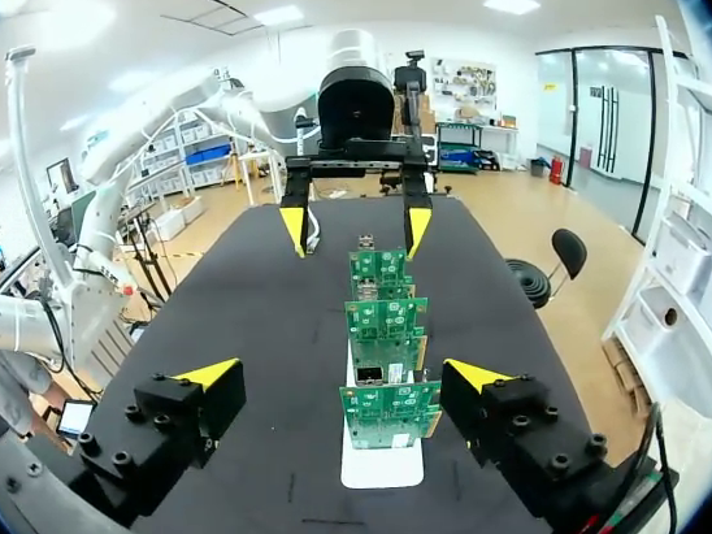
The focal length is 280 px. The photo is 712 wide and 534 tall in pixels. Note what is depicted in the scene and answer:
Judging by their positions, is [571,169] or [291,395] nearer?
[291,395]

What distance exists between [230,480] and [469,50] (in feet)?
16.378

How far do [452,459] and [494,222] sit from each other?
2488 mm

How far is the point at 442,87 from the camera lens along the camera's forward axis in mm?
3445

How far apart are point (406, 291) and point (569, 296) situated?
69.62 inches

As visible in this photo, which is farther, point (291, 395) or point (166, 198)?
point (166, 198)

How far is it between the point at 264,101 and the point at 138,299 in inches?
89.06

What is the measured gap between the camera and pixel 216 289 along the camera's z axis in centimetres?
49.6

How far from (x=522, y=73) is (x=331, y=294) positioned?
5.074 metres

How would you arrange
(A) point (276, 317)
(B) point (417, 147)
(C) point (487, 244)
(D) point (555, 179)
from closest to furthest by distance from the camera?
1. (B) point (417, 147)
2. (A) point (276, 317)
3. (C) point (487, 244)
4. (D) point (555, 179)

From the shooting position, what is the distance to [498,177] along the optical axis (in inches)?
137.78

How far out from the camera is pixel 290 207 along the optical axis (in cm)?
22.4

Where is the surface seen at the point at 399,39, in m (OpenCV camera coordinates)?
(0.661, -3.435, 3.052)

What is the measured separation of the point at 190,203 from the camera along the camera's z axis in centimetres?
306.6

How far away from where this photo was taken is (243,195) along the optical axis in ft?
11.735

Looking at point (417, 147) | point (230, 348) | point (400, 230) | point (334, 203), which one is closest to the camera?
point (417, 147)

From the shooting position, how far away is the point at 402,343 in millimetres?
234

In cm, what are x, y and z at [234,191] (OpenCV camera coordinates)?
(-187.3, -116.9, 385.2)

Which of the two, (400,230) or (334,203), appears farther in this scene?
(334,203)

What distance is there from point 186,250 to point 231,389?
282.8 cm

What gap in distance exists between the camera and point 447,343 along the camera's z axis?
1.131 ft

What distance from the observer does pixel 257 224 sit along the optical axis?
0.733 m

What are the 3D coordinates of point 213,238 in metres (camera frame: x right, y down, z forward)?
(-1.445, -0.294, 2.526)
